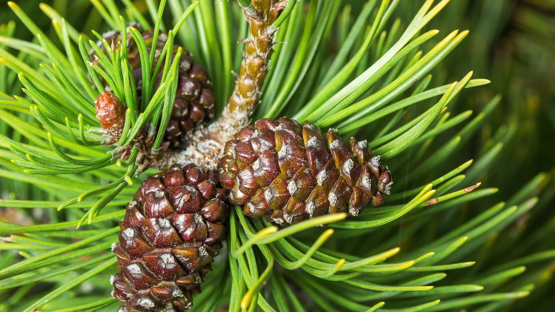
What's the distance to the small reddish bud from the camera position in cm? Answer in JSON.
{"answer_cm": 19.3}
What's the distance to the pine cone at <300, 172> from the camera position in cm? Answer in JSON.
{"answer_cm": 19.2}
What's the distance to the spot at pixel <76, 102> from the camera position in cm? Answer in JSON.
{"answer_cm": 20.5}
